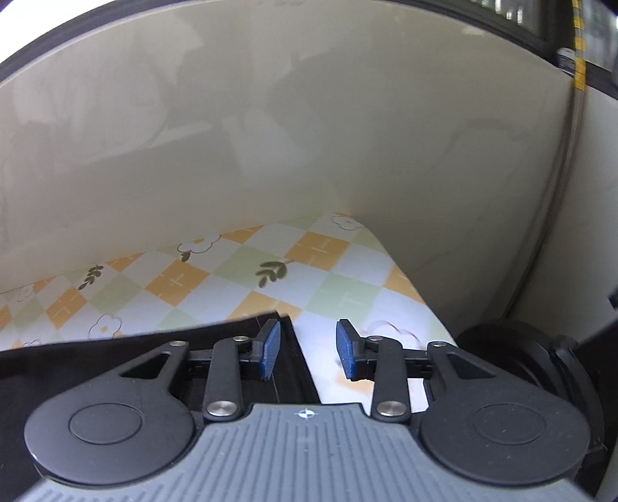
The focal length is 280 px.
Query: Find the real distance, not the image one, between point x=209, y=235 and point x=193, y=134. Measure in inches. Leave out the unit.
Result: 4.8
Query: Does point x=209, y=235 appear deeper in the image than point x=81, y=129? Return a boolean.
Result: True
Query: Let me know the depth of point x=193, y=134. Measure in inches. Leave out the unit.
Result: 10.1
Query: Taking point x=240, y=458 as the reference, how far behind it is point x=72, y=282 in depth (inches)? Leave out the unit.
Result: 9.2
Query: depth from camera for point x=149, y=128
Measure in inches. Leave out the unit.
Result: 9.3
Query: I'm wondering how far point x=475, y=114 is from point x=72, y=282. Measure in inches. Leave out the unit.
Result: 23.2
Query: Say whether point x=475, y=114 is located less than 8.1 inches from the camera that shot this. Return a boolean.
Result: False
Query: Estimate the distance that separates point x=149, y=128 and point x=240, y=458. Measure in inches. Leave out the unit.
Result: 11.3
